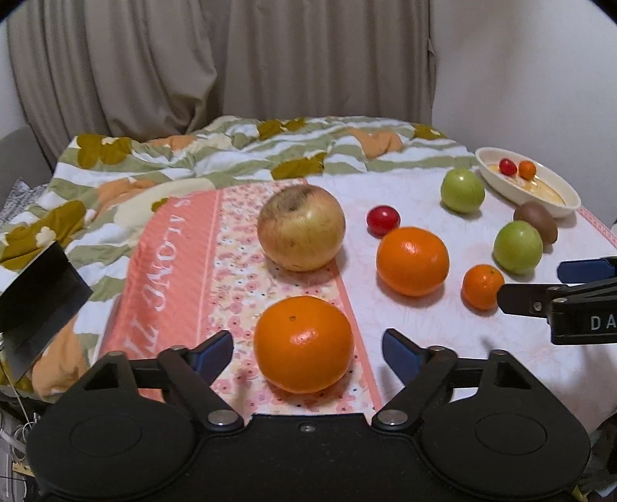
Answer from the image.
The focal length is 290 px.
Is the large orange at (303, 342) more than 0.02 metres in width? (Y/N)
Y

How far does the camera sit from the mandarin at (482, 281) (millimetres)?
194 millimetres.

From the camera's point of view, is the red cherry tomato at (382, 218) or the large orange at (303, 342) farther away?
The red cherry tomato is farther.

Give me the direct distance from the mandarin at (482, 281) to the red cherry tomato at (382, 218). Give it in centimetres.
About 11.3 centimetres.

